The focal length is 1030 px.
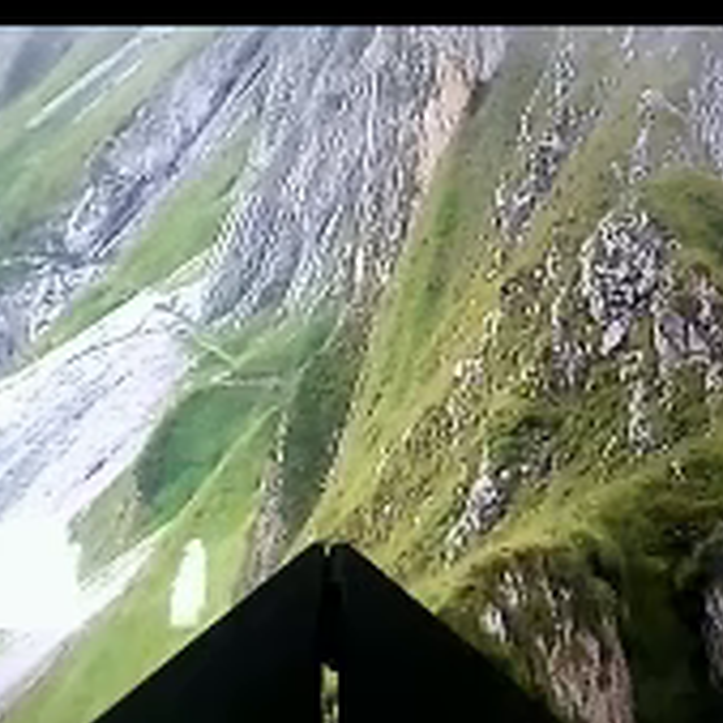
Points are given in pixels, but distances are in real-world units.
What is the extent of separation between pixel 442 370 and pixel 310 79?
0.407ft

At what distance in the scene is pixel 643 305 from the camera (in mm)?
415

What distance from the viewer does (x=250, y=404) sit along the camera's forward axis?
39.5cm

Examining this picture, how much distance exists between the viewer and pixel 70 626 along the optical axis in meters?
0.382

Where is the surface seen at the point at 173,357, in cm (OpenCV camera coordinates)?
(-7.2, -0.2, 39.0)

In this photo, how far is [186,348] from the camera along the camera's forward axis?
0.391 meters

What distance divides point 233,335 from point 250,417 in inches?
1.26

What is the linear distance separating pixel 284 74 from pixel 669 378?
19.1 cm

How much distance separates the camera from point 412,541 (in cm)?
40.0

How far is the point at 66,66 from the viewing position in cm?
38.3

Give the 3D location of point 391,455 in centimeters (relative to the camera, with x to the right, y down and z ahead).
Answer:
(1.2, 3.7, 40.3)

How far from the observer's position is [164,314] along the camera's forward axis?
1.276 feet

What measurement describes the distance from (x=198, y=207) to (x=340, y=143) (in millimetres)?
61

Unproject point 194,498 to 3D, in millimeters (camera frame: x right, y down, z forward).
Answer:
(-64, 53, 391)

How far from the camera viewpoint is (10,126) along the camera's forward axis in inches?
14.87

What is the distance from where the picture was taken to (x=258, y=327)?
1.301 ft

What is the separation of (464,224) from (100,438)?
0.539 ft

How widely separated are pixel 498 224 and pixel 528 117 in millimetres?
45
